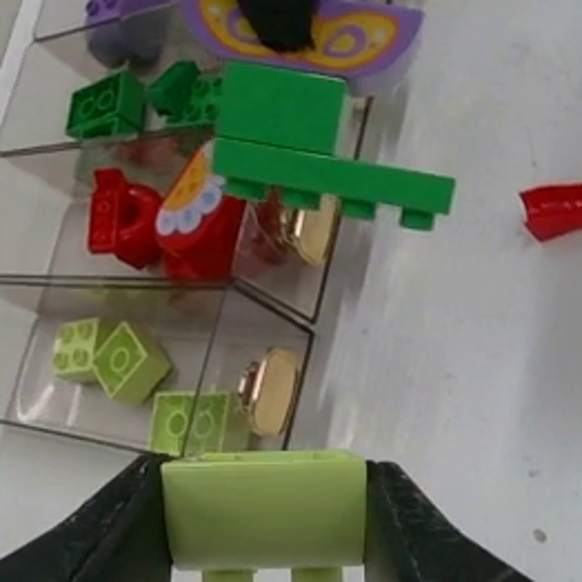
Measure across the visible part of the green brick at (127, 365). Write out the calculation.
Actual size ≈ 3.8 cm
Edge pixels: (105, 388), (154, 340)
Size in the image = sqrt((154 - 105)^2 + (388 - 340)^2) = 69 px
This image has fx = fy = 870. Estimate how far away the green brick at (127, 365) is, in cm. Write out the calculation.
Distance from the camera = focal length * actual size / size in the image = 870 * 3.8 / 69 = 47.9 cm
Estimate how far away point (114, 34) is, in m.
0.512
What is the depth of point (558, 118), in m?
0.378
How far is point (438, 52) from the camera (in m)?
0.428
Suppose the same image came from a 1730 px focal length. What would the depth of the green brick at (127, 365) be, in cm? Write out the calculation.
Distance from the camera = focal length * actual size / size in the image = 1730 * 3.8 / 69 = 95.3 cm
